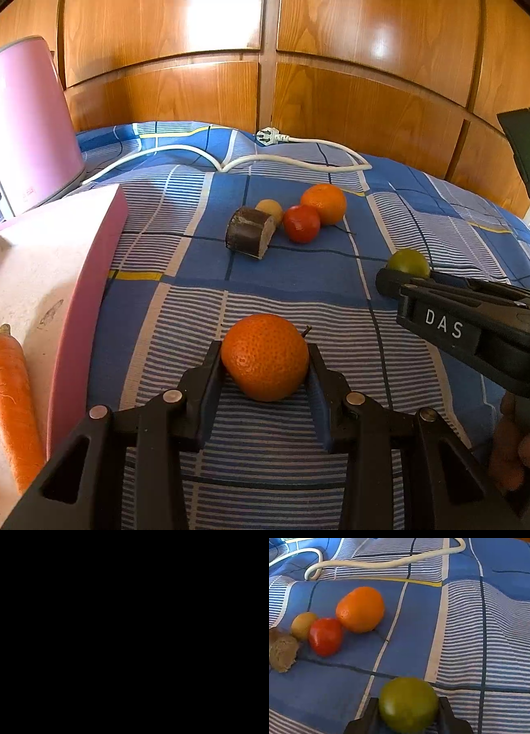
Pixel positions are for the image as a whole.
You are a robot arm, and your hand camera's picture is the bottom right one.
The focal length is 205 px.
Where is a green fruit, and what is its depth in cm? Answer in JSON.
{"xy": [408, 709], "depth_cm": 9.9}
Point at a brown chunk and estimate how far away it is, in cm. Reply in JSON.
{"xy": [279, 651], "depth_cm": 13.7}
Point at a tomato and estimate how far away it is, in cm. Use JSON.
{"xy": [326, 636], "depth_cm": 14.7}
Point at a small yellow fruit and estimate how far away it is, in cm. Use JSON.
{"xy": [303, 625], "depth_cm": 15.3}
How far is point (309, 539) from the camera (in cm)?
32.7
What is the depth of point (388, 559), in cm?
22.3
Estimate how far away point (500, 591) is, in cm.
18.4
